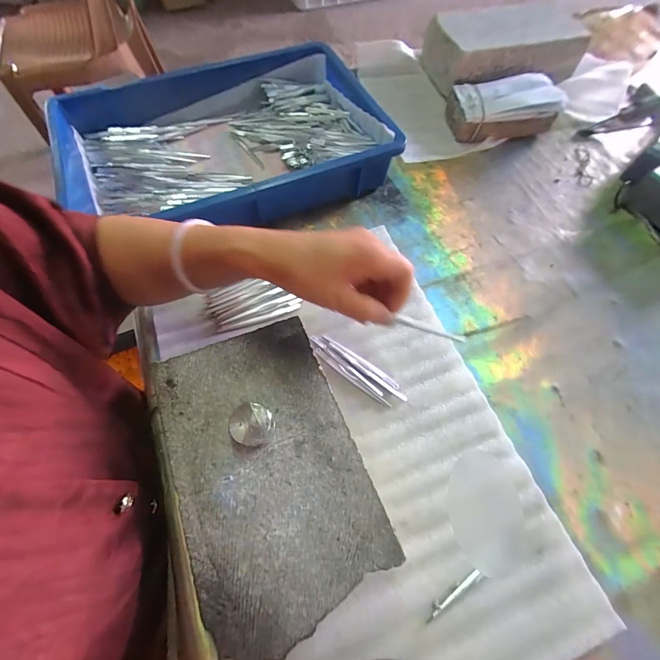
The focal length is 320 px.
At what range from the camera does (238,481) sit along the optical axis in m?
0.265

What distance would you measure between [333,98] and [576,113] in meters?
0.431

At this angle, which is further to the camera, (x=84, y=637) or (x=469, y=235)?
(x=469, y=235)

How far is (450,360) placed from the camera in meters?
0.366

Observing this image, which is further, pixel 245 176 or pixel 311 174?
pixel 245 176

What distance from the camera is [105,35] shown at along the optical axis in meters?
0.874

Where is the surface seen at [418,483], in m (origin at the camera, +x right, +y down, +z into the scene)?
(0.087, 0.150, 0.313)

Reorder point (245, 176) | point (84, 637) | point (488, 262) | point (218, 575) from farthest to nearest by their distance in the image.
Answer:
point (245, 176), point (488, 262), point (218, 575), point (84, 637)

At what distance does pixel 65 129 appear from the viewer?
0.457 meters

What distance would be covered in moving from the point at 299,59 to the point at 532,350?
1.839 ft

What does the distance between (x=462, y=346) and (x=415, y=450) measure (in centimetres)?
13.2

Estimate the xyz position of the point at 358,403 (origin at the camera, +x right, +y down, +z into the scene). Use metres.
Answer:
(0.031, 0.080, 0.348)

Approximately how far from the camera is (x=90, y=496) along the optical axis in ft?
0.698

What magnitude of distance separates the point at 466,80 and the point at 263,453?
2.158 ft

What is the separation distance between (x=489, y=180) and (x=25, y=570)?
2.091ft

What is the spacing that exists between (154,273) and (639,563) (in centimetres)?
50.2

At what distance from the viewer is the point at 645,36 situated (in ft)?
2.291

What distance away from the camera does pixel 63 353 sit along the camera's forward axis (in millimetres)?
255

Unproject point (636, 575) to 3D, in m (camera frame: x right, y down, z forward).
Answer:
(0.270, 0.216, 0.283)

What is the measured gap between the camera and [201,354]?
1.027 ft

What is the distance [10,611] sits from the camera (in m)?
0.162

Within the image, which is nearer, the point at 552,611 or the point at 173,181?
the point at 552,611

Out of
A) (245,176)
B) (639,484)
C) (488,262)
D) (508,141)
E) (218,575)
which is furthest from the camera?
(508,141)
